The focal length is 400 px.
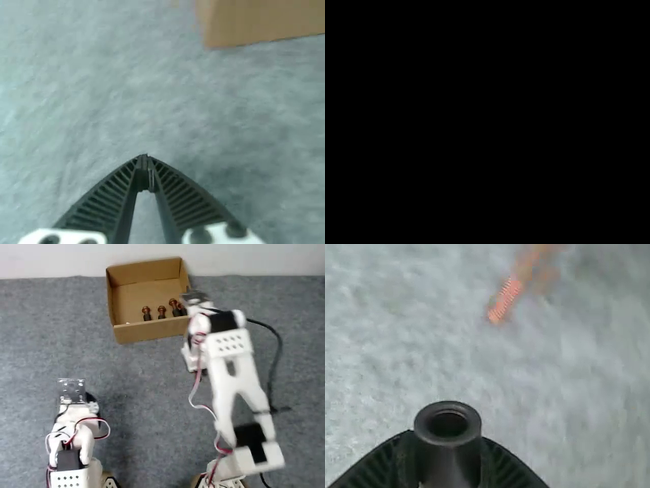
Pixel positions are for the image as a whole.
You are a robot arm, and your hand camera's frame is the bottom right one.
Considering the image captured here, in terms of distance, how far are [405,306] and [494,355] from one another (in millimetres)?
57

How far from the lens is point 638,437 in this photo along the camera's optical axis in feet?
0.82

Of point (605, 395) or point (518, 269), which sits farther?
point (605, 395)

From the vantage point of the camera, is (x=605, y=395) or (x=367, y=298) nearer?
(x=367, y=298)

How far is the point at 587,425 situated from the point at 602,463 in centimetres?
2.8

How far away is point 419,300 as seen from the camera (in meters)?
0.22

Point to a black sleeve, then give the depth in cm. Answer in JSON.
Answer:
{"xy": [448, 485], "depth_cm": 12.1}

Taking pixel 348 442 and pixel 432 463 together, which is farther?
pixel 348 442

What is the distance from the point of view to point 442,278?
0.716 ft

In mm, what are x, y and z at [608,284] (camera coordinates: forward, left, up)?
(224, -65, 44)

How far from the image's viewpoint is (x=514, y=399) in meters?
0.24

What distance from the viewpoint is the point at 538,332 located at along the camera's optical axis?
23.0 centimetres

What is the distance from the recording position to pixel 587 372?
237 mm

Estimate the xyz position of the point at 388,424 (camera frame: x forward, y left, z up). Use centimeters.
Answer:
(24.0, 6.0, -3.5)

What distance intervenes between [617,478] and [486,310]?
13.6 centimetres

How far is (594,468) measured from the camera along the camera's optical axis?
0.838 feet

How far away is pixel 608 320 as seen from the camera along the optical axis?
22.9cm

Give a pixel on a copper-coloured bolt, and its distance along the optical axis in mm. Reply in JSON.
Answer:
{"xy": [537, 256], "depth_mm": 218}

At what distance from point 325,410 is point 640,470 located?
19.8cm
